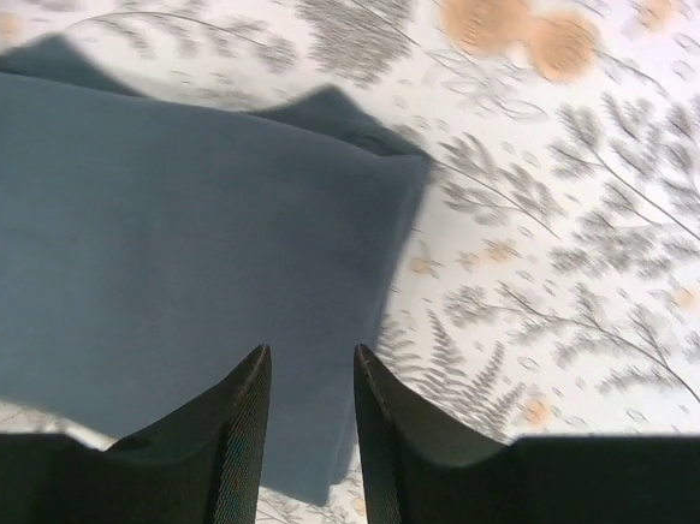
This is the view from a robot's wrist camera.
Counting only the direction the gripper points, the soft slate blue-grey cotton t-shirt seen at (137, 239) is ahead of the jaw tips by 10.1 centimetres.
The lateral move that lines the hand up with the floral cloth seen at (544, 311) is 12.5 centimetres to the right.
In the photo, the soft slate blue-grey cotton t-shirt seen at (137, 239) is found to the left of the gripper.
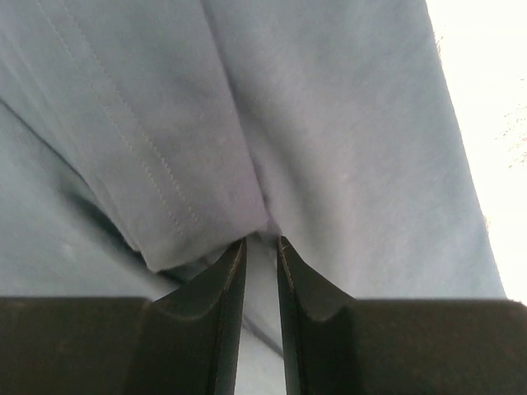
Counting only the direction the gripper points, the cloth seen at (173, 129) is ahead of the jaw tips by 1.7 centimetres.
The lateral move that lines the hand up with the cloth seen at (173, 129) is 3.3 centimetres to the left.
